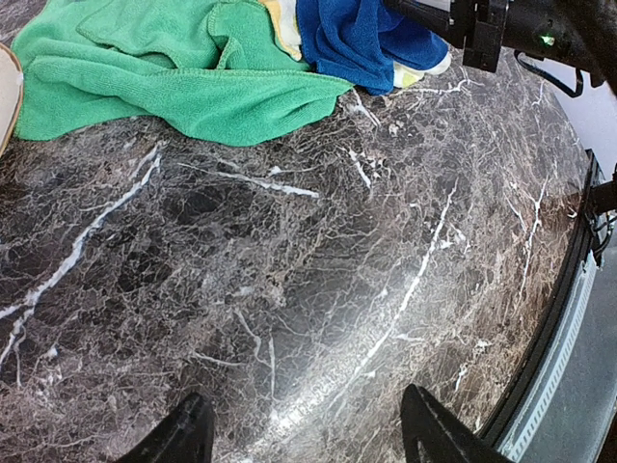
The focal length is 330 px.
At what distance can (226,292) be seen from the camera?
0.756 ft

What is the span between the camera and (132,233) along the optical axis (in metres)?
0.21

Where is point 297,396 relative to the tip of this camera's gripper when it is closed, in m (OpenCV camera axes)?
(-0.005, 0.071, 0.140)

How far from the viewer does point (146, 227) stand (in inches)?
8.59

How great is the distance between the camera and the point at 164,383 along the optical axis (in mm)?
200

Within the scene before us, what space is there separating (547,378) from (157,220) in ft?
1.73

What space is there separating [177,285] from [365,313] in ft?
0.50

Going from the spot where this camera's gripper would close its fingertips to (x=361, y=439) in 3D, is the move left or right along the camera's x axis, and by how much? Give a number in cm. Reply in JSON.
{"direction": "right", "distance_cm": 4.9}

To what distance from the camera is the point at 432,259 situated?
30.9 centimetres

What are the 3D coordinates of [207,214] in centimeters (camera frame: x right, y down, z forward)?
(-6.8, -1.3, 23.7)

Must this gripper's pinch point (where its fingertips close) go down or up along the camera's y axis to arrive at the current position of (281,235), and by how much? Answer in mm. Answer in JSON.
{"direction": "up", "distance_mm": 52}

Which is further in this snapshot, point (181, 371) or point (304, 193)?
point (304, 193)

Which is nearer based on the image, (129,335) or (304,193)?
(129,335)

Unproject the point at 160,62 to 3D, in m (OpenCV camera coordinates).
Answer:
(-0.104, -0.127, 0.209)

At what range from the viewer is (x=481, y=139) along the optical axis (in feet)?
1.28

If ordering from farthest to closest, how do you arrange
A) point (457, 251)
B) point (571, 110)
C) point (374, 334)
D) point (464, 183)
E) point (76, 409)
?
point (571, 110) > point (464, 183) > point (457, 251) > point (374, 334) > point (76, 409)

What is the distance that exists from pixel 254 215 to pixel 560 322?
0.49 m

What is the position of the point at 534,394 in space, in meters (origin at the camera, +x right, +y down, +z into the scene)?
(0.322, 0.223, 0.338)

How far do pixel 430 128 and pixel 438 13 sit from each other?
0.15m

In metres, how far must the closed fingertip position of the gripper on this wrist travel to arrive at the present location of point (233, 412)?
0.15

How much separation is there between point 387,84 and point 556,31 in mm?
166

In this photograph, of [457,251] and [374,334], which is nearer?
[374,334]

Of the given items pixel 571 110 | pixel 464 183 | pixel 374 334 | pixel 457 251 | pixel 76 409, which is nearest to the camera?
pixel 76 409

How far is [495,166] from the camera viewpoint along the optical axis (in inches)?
15.32

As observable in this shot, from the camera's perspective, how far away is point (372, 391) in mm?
256

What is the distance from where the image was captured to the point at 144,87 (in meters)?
0.20

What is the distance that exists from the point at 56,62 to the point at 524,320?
57.0 cm
